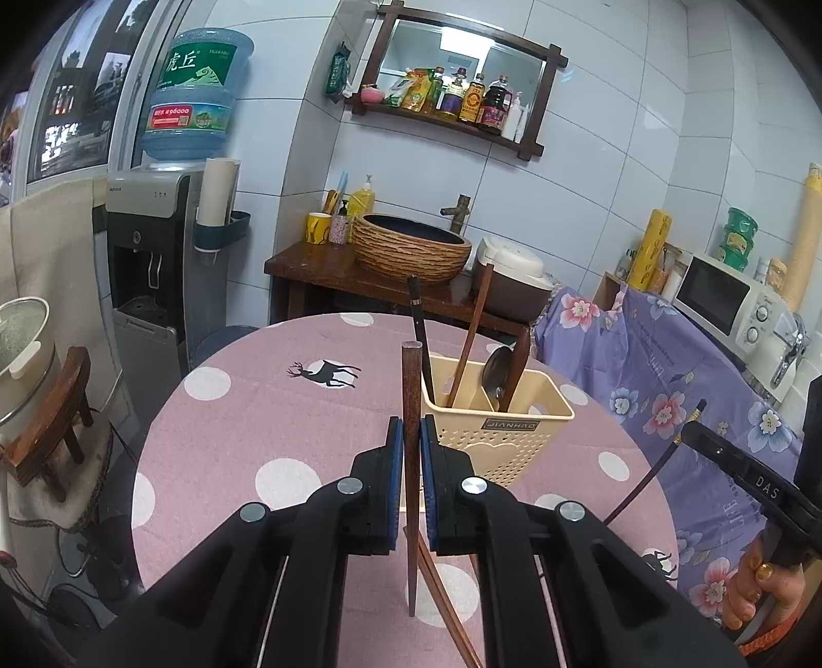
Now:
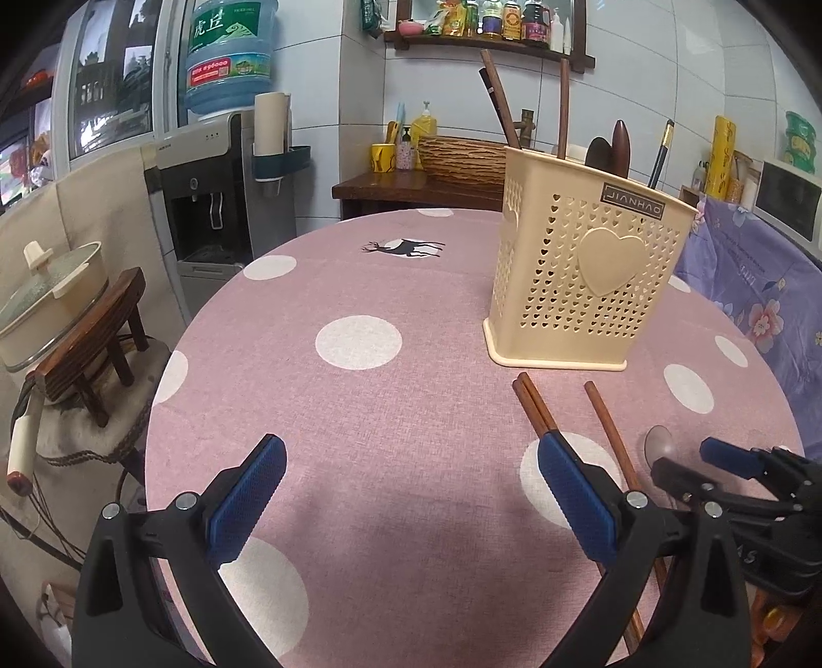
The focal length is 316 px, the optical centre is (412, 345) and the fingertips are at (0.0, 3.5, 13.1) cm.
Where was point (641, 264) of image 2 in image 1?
[513, 454]
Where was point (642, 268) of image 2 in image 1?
[514, 458]
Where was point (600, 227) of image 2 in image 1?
[478, 442]
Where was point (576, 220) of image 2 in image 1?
[458, 440]
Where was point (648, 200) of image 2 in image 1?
[524, 422]
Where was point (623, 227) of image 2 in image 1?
[498, 440]
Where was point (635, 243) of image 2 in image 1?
[508, 446]
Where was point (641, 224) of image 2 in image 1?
[514, 436]
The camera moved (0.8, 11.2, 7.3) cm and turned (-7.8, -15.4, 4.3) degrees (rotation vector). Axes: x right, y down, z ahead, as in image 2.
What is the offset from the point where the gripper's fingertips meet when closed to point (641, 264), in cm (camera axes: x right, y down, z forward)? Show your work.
In image 1: (513, 454)
Lens distortion: too large to triangulate
Depth ≈ 17.0 cm
Right of the camera ≈ 15.8 cm
Down from the camera ≈ -5.6 cm
From the fingertips = (right, down, depth) - fingertips = (15.8, -5.6, 17.0) - (0.0, 3.5, 13.1) = (15.8, -9.1, 3.9) cm
Would the fingertips close on that exact spot? no
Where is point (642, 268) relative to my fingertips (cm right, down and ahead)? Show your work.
In image 1: (514, 458)
Lens distortion: too large to triangulate
Depth ≈ 17.2 cm
Right of the camera ≈ 16.1 cm
Down from the camera ≈ -5.3 cm
From the fingertips = (right, down, depth) - fingertips = (16.1, -5.3, 17.2) - (0.0, 3.5, 13.1) = (16.1, -8.8, 4.1) cm
Would the fingertips close on that exact spot? no
